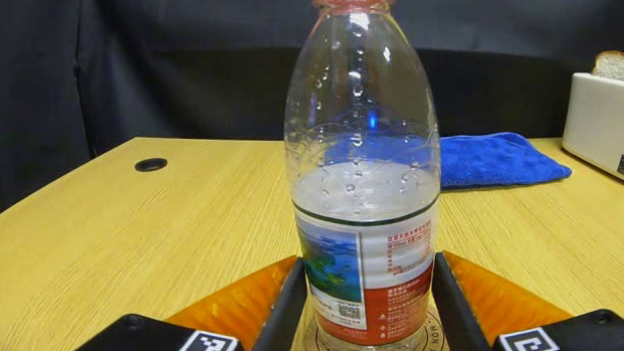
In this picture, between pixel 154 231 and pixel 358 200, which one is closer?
pixel 358 200

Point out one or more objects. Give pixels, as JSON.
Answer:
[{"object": "water bottle", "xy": [362, 164]}]

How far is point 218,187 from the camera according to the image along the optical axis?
1.270 ft

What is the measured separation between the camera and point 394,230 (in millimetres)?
105

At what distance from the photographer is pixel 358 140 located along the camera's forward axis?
0.10 m

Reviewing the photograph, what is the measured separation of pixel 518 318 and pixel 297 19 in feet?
1.78

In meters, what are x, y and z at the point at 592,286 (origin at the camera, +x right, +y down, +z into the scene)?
(0.194, 0.105, 0.155)

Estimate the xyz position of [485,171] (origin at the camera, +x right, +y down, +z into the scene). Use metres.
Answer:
(0.203, -0.001, 0.338)

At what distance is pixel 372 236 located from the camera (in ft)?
0.35

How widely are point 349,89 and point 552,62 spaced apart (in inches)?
23.59

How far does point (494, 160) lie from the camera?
358 mm

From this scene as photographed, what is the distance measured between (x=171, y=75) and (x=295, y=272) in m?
0.57

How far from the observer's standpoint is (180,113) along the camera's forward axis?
0.60 metres

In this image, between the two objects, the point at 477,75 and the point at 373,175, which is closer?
the point at 373,175

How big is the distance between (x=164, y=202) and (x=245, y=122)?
285 mm

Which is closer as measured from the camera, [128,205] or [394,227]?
[394,227]

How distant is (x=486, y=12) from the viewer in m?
0.43

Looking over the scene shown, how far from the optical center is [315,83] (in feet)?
0.33
